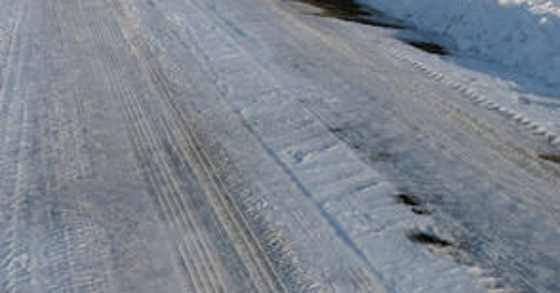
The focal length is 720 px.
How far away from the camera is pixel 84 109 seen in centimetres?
540

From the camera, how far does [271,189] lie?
4419mm

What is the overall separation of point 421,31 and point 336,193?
547 cm

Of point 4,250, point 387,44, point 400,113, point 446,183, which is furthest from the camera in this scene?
point 387,44

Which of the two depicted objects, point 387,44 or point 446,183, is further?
point 387,44

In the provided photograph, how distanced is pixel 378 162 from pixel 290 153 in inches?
22.0

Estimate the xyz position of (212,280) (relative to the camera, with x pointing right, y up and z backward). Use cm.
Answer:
(-33, -62, -343)

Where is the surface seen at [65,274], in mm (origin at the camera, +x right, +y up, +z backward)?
(-1000, -608, -3317)

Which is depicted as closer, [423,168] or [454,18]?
[423,168]

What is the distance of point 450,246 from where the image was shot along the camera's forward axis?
4.00m

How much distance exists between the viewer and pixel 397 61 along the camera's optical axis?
766cm

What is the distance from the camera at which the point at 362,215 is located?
13.7 ft

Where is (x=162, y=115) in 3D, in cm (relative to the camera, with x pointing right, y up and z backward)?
(-89, 23, -544)

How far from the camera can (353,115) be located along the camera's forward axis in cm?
584

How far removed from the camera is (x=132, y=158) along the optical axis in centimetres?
464

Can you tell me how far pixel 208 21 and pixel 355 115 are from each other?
3175 mm

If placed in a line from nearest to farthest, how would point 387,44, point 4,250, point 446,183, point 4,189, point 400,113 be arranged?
point 4,250 < point 4,189 < point 446,183 < point 400,113 < point 387,44

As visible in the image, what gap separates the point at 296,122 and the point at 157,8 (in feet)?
13.4

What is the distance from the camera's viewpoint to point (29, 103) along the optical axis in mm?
5410

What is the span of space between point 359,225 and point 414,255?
1.15 ft

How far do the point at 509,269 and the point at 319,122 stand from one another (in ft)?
6.66

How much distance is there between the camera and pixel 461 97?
6.67m

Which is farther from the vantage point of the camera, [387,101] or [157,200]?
[387,101]
